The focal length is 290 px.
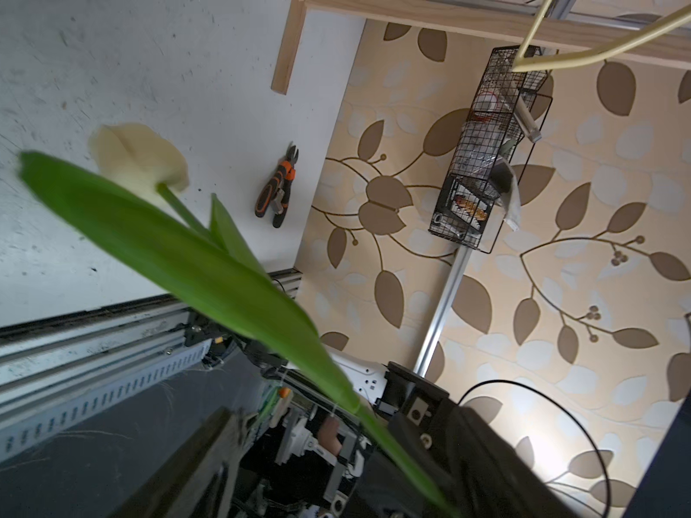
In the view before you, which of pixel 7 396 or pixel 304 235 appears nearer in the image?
pixel 7 396

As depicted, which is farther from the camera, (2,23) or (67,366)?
(67,366)

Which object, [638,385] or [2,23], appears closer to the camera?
[2,23]

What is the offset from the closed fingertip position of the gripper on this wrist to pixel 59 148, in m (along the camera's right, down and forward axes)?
(-0.252, -0.142, 0.159)

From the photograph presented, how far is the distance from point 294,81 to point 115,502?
0.722 metres

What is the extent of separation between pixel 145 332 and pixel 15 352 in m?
0.135

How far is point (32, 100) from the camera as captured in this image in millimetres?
228

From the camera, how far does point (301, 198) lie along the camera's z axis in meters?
0.699

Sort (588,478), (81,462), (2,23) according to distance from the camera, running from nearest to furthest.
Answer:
1. (2,23)
2. (81,462)
3. (588,478)

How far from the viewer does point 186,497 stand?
0.066 m

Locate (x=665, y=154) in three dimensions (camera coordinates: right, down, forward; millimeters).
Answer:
(692, -212, 624)

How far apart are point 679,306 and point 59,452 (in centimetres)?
111.2

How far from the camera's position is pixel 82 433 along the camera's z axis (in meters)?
0.363

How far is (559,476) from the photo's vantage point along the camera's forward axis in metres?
0.706

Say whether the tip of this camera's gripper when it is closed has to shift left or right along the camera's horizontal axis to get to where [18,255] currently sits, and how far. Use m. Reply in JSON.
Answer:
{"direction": "left", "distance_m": 0.288}

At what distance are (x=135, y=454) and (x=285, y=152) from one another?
0.549m

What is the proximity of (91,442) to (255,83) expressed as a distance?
0.519 metres

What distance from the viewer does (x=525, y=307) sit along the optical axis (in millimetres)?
706

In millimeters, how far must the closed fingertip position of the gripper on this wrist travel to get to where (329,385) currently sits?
14

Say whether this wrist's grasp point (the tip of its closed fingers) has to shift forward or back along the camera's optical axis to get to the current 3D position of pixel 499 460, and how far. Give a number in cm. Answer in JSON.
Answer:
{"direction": "back", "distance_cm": 2.5}

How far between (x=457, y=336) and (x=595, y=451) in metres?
0.380

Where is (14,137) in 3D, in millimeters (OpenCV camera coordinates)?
(-261, -90, 227)

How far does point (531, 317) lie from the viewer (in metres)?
0.704

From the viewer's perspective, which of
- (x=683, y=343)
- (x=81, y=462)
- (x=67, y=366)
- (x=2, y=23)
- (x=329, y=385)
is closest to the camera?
(x=329, y=385)

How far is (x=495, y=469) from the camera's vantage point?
68 mm

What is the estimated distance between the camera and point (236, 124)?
432 millimetres

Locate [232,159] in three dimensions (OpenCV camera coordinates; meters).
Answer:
(-0.177, -0.145, 0.449)
